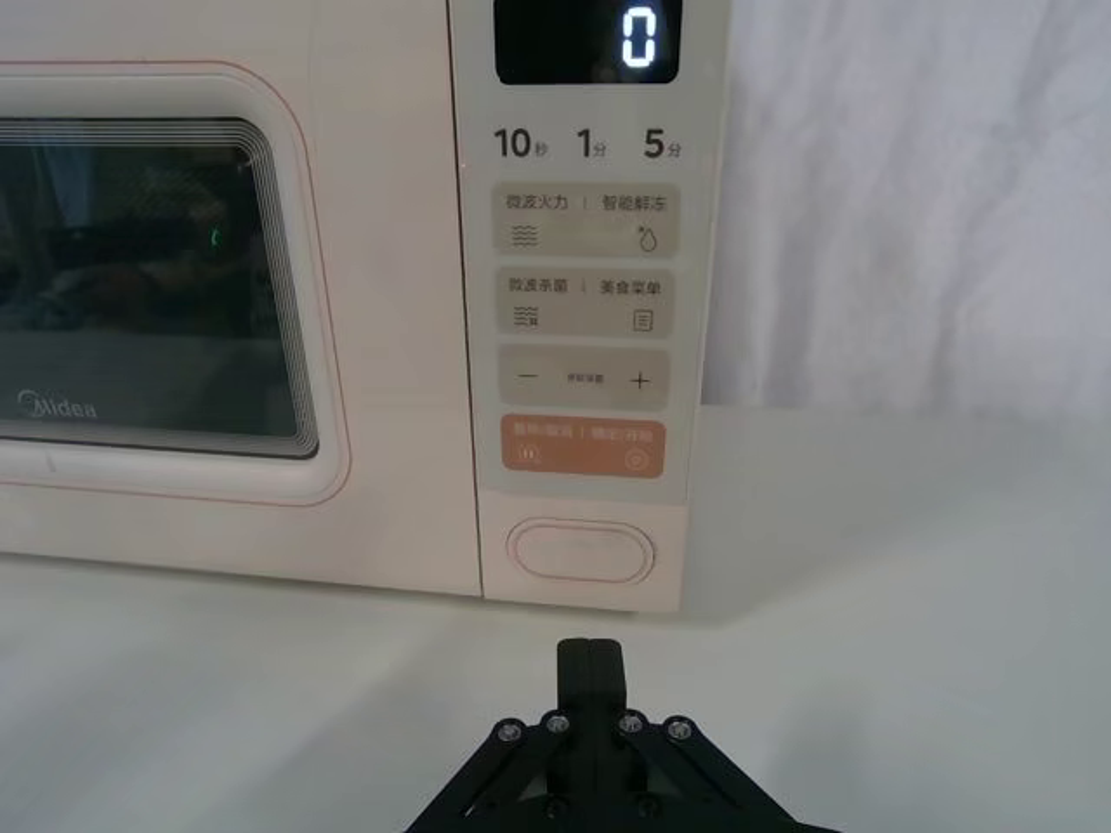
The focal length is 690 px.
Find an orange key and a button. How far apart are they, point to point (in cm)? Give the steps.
Orange key: at (582, 446), depth ≈ 24.4 cm
Button: at (582, 552), depth ≈ 26.5 cm
Offset in the image plane ≈ 4.2 cm
Depth offset = 26.5 - 24.4 = 2.1 cm
Straight-line distance = √(offset in the image plane² + depth offset²) = √(4.2² + 2.1²) = 4.7 cm
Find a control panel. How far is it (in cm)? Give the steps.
Position in the image: (582, 330)
Edge pixels: (467, 304), (707, 304)
Span in pixels = 707 - 467 = 240 px
Physical span ≈ 7.8 cm
Depth = focal length × physical span / span in pixels = 690 × 7.8 / 240 = 22.4 cm
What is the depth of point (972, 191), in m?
0.478
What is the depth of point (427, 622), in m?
0.288
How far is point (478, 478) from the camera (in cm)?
25.6
